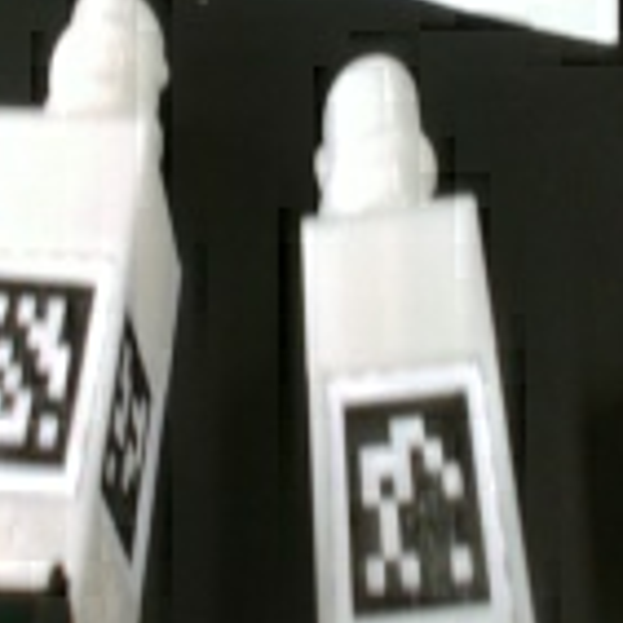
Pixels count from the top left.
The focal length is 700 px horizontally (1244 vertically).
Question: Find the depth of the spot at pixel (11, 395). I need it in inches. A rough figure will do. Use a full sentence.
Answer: The depth of the spot at pixel (11, 395) is 5 inches.

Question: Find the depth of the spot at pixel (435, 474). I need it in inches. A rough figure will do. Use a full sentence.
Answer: The depth of the spot at pixel (435, 474) is 4 inches.

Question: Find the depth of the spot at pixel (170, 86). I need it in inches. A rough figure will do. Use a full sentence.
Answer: The depth of the spot at pixel (170, 86) is 7 inches.

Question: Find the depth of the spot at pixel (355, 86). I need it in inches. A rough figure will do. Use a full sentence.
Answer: The depth of the spot at pixel (355, 86) is 5 inches.

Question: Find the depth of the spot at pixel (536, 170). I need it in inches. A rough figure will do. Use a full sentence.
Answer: The depth of the spot at pixel (536, 170) is 6 inches.

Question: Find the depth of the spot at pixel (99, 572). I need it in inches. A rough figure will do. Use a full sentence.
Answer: The depth of the spot at pixel (99, 572) is 4 inches.

